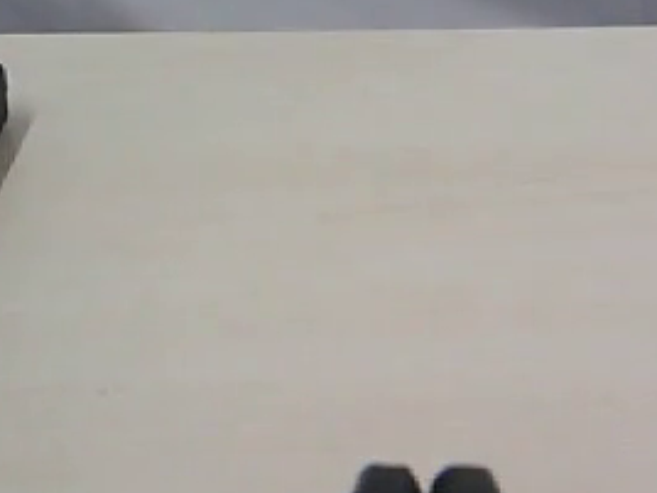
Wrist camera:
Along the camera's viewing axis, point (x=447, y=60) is 64 centimetres out.
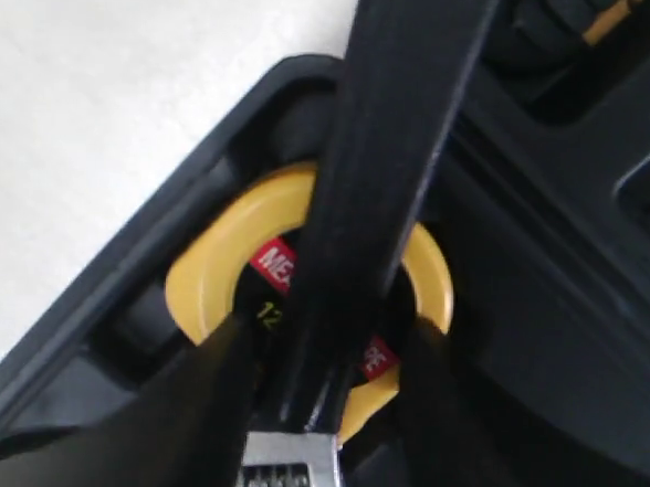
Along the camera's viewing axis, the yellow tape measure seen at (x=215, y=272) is 11 centimetres out.
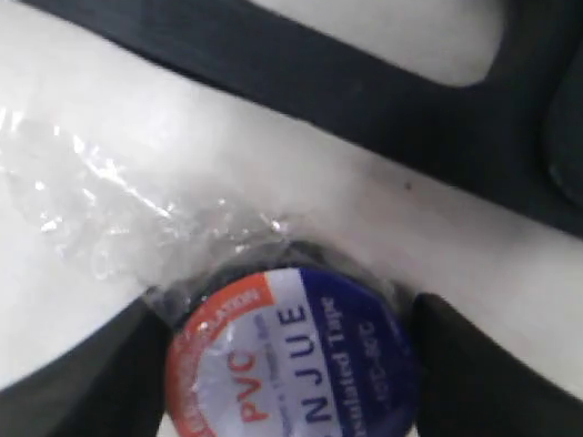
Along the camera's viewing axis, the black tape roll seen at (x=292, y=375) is 10 centimetres out.
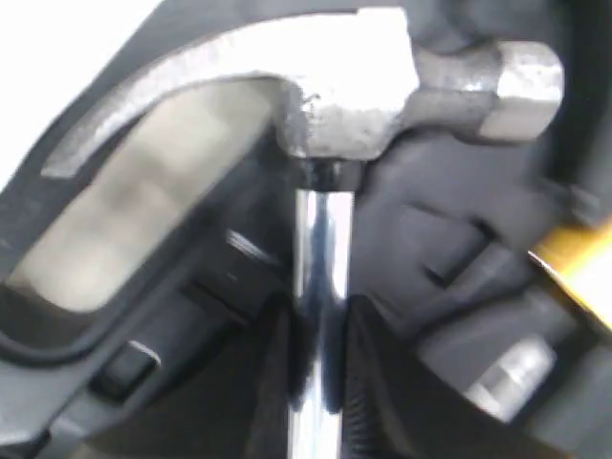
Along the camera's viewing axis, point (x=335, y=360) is 10 centimetres out.
